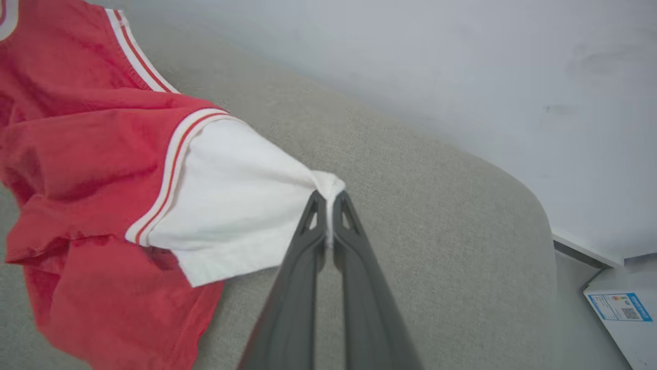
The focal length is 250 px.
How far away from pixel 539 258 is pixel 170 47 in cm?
55.4

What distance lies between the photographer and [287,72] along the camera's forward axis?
371 mm

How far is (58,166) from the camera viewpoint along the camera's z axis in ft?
0.545

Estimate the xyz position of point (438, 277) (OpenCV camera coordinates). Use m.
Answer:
(0.113, 0.097, 0.254)

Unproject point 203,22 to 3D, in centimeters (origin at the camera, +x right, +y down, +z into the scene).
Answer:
(-27.3, -35.5, 54.3)

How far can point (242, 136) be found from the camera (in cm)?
14.2

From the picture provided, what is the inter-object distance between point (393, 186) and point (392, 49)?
28.7cm

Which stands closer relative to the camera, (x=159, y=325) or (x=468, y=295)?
(x=159, y=325)

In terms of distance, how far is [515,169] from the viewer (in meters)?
0.545

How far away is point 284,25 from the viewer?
1.591ft

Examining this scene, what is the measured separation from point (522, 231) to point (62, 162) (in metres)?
0.459

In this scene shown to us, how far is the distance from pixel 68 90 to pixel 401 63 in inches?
18.15

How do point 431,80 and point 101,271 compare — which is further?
point 431,80

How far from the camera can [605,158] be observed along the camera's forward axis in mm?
441

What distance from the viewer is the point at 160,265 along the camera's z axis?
0.566 feet

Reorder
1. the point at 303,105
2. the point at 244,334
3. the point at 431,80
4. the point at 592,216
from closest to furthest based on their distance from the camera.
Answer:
the point at 244,334
the point at 303,105
the point at 431,80
the point at 592,216

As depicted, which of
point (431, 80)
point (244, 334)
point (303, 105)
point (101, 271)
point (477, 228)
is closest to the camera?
point (101, 271)

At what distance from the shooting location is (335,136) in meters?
0.314

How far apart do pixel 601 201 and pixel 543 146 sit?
21.5 centimetres

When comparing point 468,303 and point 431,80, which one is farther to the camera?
point 431,80

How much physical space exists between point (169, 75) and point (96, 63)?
85 mm

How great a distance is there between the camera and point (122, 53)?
233 mm

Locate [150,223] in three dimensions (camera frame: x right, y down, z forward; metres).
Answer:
(-0.114, 0.026, 0.159)
